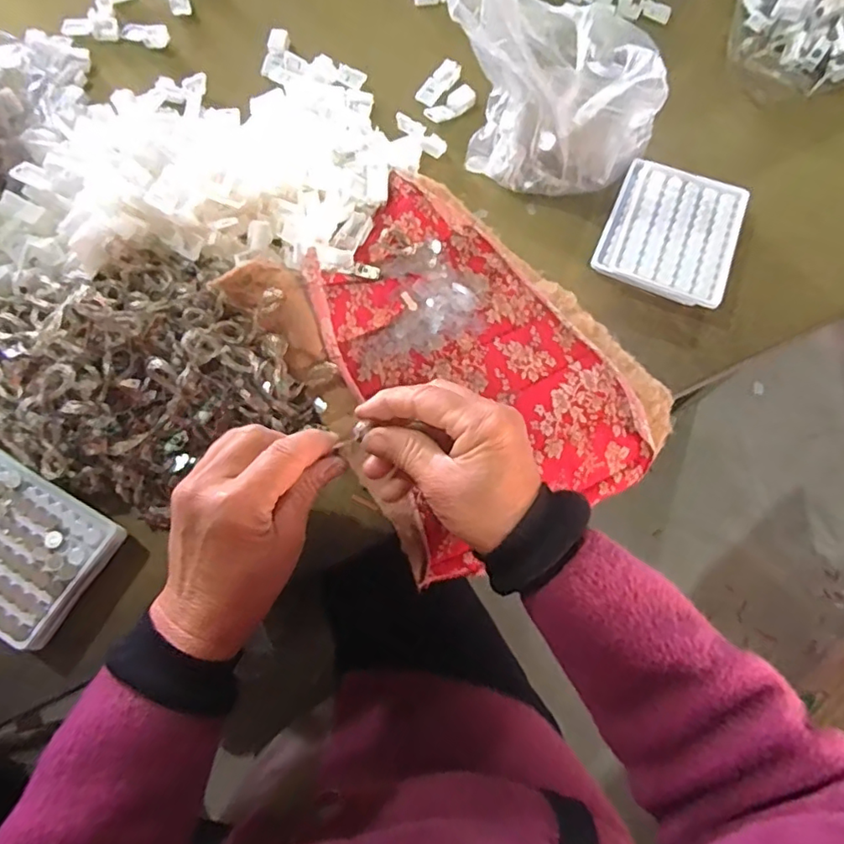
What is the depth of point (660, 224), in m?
0.508
